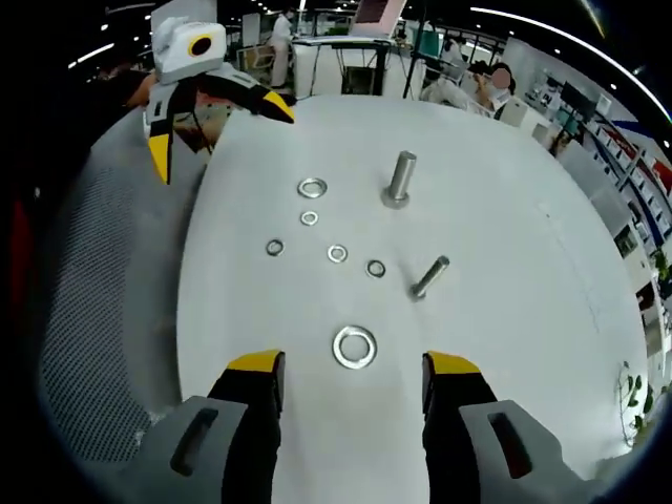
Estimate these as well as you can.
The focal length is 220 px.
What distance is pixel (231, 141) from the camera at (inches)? About 12.7 in.
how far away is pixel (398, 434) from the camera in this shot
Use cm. Pixel (398, 434) sits about 12.9 cm away.
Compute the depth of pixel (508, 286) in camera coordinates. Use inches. The depth is 8.1 in.
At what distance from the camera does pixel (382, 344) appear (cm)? 16.9 cm or so.
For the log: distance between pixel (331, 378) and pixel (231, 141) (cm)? It's about 39.4 cm.
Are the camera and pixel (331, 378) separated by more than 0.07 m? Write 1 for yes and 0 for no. 1
